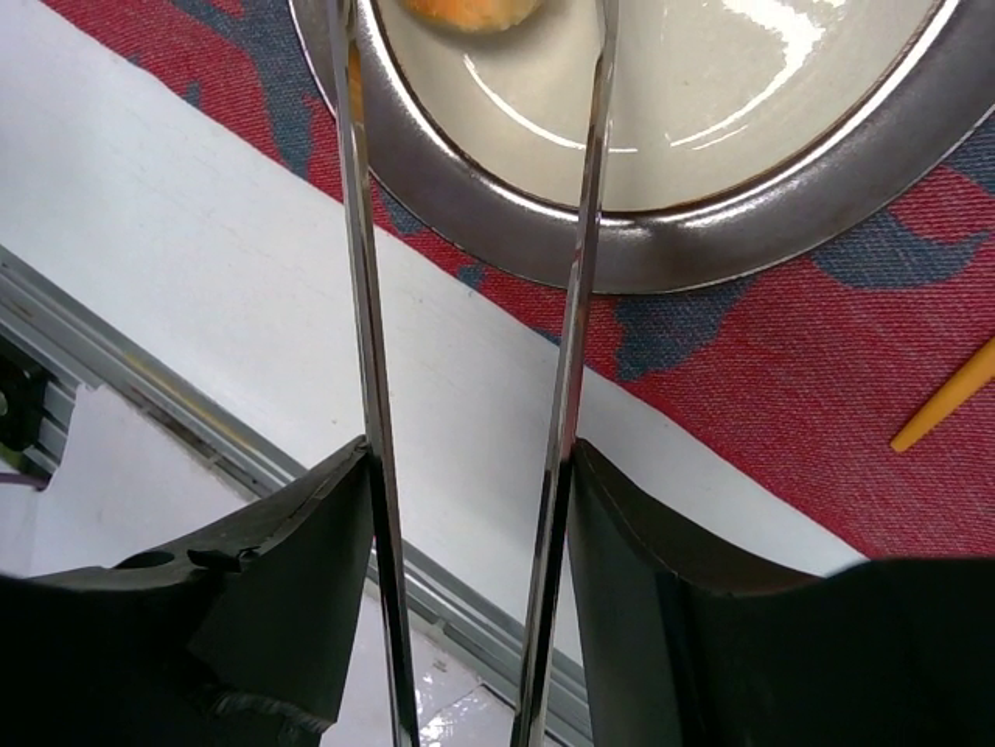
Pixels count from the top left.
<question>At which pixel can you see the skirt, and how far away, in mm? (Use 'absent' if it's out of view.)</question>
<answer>absent</answer>
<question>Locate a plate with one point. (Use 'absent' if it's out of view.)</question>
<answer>(747, 94)</answer>
